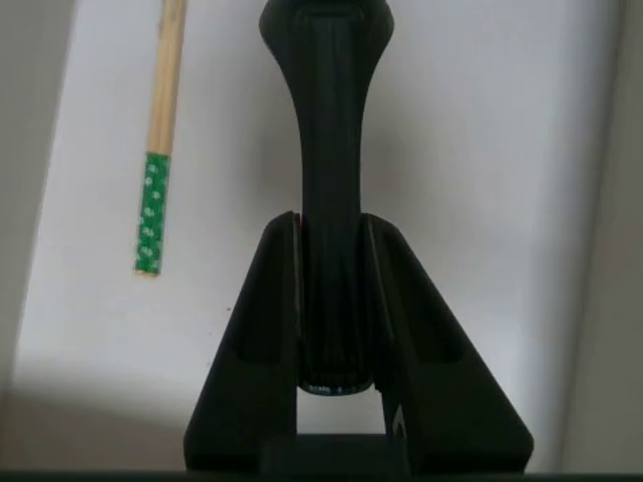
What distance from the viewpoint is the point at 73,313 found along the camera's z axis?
0.268m

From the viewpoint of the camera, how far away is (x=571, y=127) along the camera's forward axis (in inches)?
10.30

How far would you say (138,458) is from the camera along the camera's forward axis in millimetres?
264

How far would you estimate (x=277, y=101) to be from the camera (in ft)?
0.889

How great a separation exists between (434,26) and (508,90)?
0.059m

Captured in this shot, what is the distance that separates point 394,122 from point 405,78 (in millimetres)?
28

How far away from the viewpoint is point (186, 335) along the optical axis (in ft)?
0.873

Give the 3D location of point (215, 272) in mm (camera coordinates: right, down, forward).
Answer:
(-66, 20, 267)

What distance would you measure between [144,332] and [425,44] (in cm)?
24.9

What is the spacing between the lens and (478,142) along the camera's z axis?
0.268 m

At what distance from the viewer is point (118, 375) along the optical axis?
26.7 cm

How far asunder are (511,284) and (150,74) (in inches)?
10.14

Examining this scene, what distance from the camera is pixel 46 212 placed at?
0.268 m

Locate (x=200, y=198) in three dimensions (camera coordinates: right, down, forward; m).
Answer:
(-0.076, -0.026, 0.270)

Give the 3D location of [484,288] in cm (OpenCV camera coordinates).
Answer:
(9.6, 2.8, 26.2)

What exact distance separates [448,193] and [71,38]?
0.844 feet

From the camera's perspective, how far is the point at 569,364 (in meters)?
0.238

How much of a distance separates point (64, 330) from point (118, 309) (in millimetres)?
38
